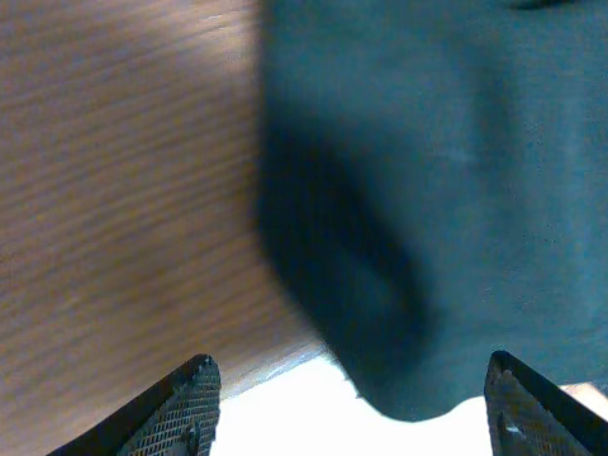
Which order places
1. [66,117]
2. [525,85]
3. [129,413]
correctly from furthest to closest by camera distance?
[525,85] > [66,117] > [129,413]

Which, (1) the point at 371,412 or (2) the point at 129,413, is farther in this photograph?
(1) the point at 371,412

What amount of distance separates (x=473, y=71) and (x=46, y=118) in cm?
11.9

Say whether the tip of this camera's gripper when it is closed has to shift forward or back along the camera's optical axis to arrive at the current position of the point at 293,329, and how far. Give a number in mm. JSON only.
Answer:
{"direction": "forward", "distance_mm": 22}

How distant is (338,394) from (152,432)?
0.192ft

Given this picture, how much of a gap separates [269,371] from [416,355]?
0.147ft

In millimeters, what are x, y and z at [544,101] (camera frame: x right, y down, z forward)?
(79, -42, 129)

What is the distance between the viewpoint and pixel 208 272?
113 mm

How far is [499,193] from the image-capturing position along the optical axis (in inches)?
5.00

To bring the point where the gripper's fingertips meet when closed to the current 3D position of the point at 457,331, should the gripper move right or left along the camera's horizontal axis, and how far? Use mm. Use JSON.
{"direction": "right", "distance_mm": 40}

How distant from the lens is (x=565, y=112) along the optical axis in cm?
13.0

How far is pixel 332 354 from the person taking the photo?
11.9cm

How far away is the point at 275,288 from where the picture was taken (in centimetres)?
11.6

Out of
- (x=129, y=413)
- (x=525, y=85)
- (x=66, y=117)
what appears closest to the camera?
(x=129, y=413)

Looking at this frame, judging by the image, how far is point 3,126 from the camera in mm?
104

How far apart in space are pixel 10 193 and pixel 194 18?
0.062 m

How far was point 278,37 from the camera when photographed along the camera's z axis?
0.114m

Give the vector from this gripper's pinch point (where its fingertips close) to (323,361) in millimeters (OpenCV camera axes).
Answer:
(-3, 5, 24)

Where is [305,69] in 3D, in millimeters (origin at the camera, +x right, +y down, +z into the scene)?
(1, -44, 115)

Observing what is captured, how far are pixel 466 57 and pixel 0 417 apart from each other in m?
0.159

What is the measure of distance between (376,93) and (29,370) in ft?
0.380

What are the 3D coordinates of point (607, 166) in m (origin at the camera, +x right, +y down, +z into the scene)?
(0.107, -0.022, 0.134)

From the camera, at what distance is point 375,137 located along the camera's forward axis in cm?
11.9

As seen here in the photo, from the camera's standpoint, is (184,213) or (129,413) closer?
(129,413)

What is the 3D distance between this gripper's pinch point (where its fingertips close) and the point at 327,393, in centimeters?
2.9

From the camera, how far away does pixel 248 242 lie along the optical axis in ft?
0.375
